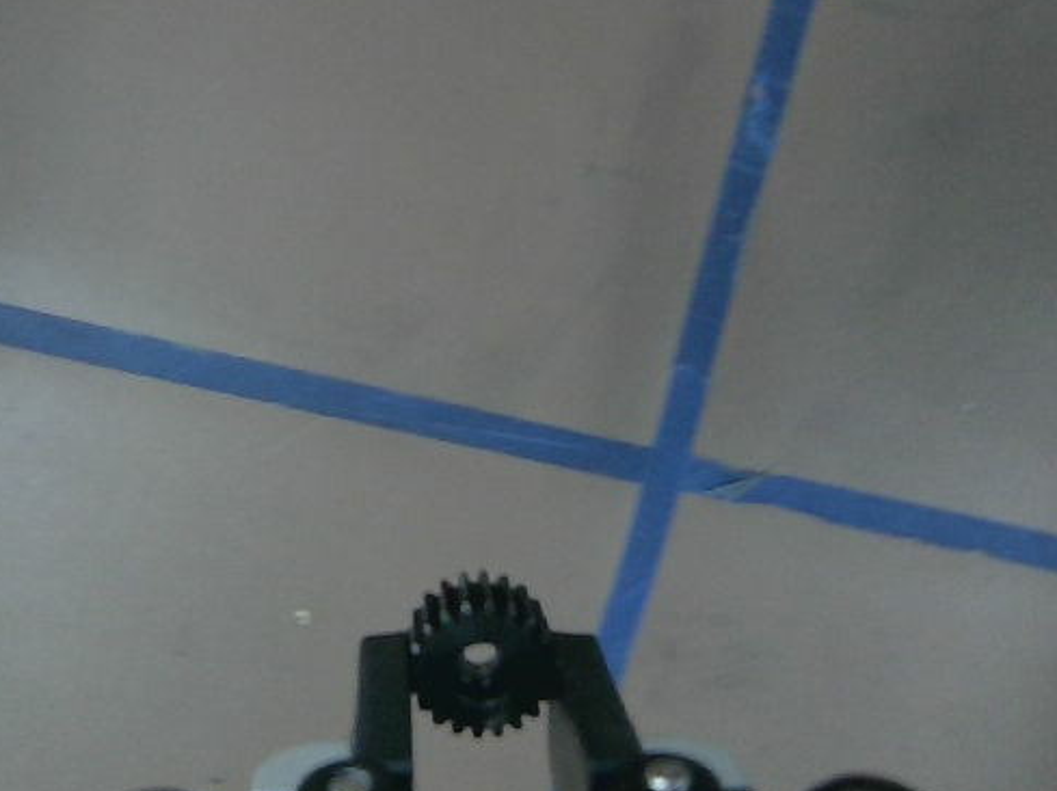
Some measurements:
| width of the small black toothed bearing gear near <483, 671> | 20 millimetres |
